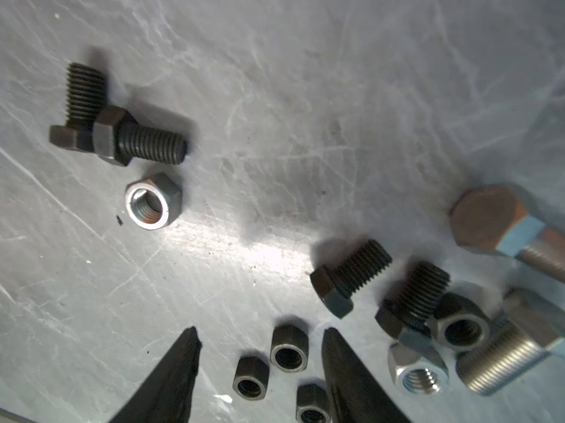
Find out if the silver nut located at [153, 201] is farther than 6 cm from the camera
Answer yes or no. Yes
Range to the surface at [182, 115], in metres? 0.104 m
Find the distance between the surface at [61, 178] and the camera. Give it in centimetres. 12.1 cm
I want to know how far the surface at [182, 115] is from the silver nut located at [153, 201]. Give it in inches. 1.7 in
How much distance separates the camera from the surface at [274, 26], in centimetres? 9.1 cm
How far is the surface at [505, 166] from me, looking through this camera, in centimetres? 10.1 cm
